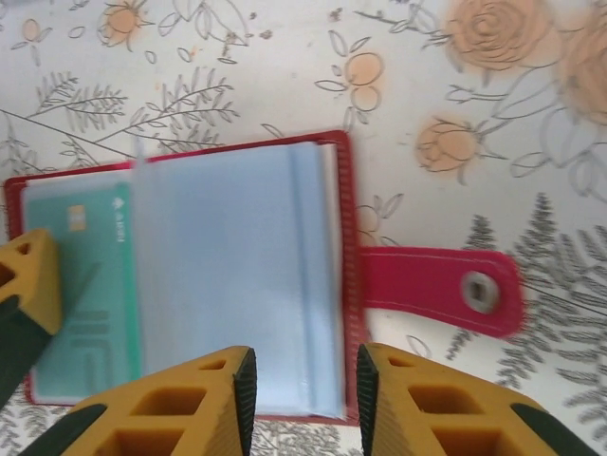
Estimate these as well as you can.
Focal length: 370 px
please estimate depth for the card at pixel column 90, row 295 Answer: Somewhere near 15.7 centimeters.
The surface at column 118, row 135 and the surface at column 572, row 221: which is further from the camera? Answer: Looks like the surface at column 118, row 135.
From the camera's point of view, is the surface at column 337, row 441 more than 7.8 centimeters away? Return a boolean. Answer: true
Looking at this photo, what's the depth of the surface at column 536, row 298? Answer: Somewhere near 11.9 centimeters.
How far off is the surface at column 201, row 199 from whoever took this picture? Answer: Depth: 14.1 centimeters.
